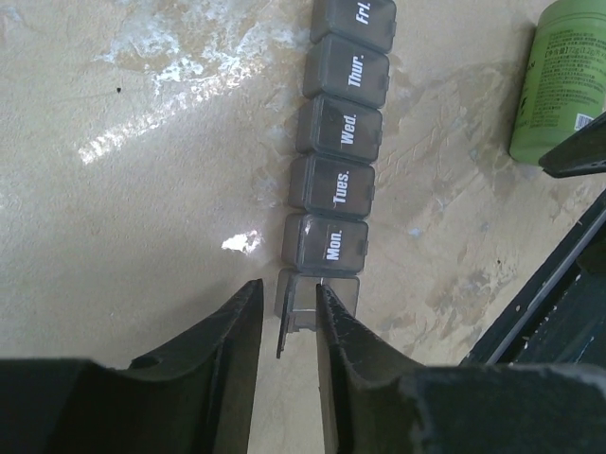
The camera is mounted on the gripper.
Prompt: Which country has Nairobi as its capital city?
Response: Nairobi is the capital of Kenya.

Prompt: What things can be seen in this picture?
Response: A weekly pill box, a green cylindrical object, dark gripper fingers and other dark equipment can be seen on or above a worn, light-coloured surface.

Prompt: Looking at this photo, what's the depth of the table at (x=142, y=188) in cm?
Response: 16cm.

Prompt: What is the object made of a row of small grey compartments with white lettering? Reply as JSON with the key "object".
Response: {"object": "weekly pill box"}

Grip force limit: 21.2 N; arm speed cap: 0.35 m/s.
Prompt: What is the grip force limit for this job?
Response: The grip force limit is 21.2 N.

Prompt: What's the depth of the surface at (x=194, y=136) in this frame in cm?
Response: 17cm.

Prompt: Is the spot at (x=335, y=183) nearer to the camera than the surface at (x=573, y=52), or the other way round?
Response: The spot at (x=335, y=183).

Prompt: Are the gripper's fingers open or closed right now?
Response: Slightly open

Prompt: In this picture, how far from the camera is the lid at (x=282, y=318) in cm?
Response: 18cm.

